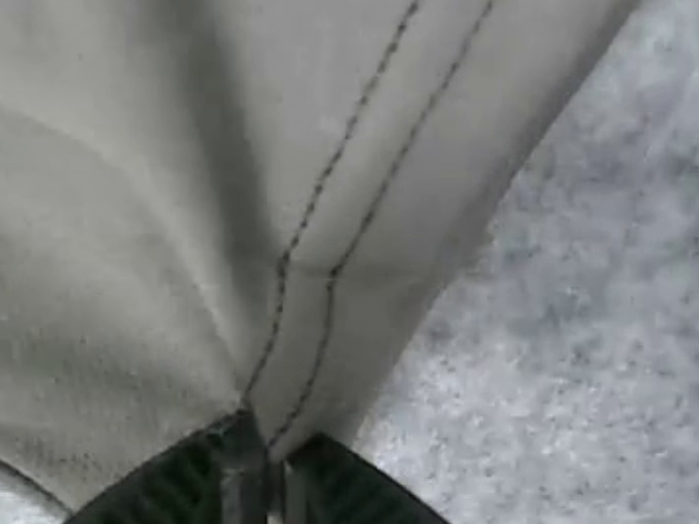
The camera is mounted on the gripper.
Input: Please report the distance between the lens and pixel (x=205, y=240). No need to be exact.
Output: ~13 centimetres.
Input: how far away is pixel (x=32, y=454) from the camera in this shot
No need to be exact.
Output: ~14 centimetres.
Input: Straight-line distance, pixel (x=124, y=142) to pixel (x=32, y=454)? No need to be exact.
Output: ~6 centimetres.
